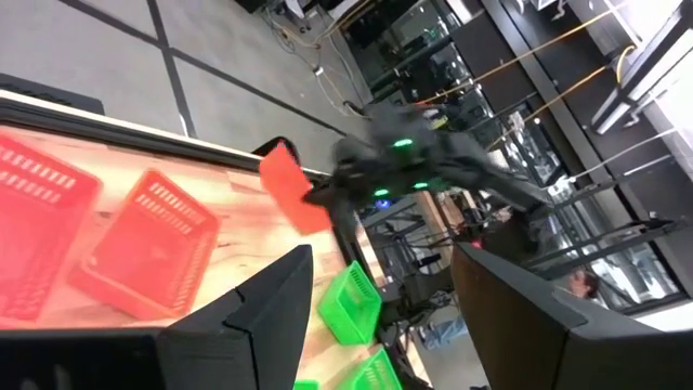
depth of point column 208, row 76:
2.25 m
camera range to point column 631, row 151:
3.25 m
farther from viewpoint point column 280, row 28 vs point column 252, row 270:
Point column 280, row 28
Euclidean distance point column 252, row 270 to point column 352, row 34:
4.88 m
